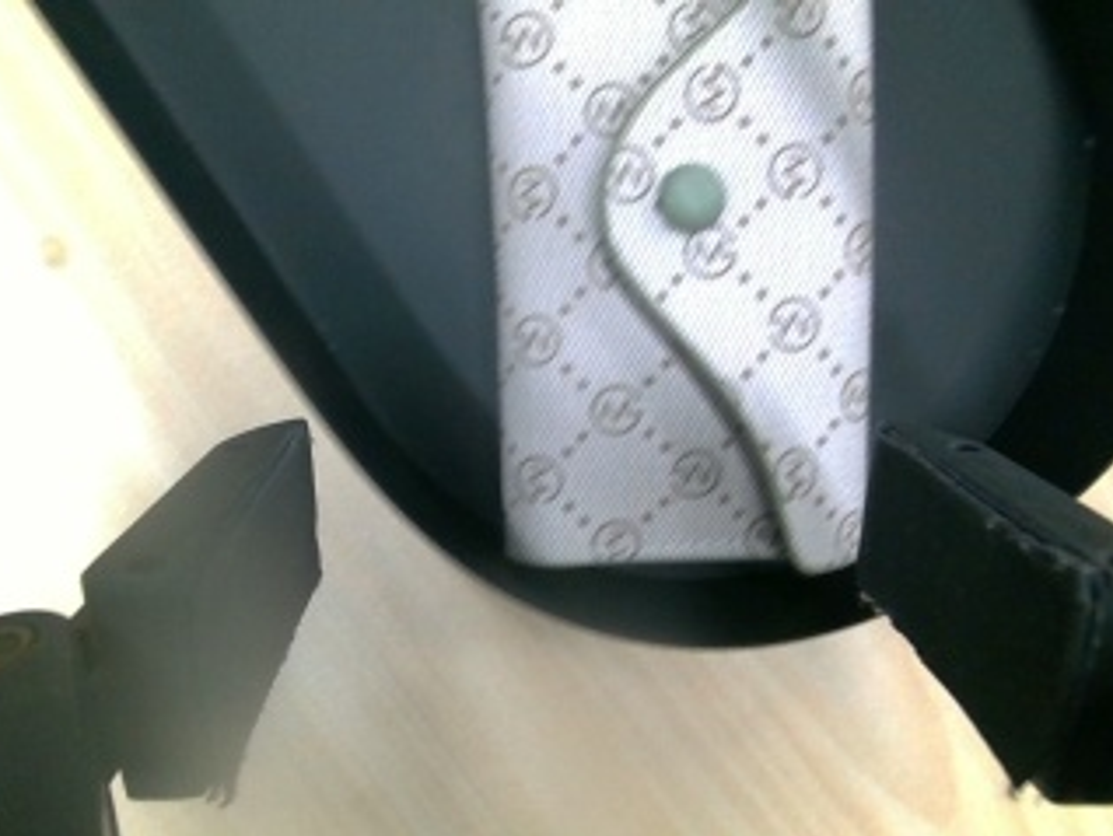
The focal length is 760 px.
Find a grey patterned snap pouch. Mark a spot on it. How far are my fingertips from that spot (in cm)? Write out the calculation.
Where the fingertips would meet: at (580, 463), depth ~ 11.2 cm
Grey patterned snap pouch: at (684, 106), depth ~ 11.6 cm
Forward = object depth - fingertip depth = 11.6 - 11.2 = 0.4 cm
Right of the fingertips ~ 1.6 cm
Down from the fingertips ~ -5.4 cm
Straight-line distance = sqrt(forward**2 + right**2 + down**2) = sqrt(0.4**2 + 1.6**2 + (-5.4)**2) = 5.6 cm
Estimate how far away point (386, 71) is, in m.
0.14
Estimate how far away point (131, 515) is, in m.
0.16
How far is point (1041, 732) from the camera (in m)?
0.07
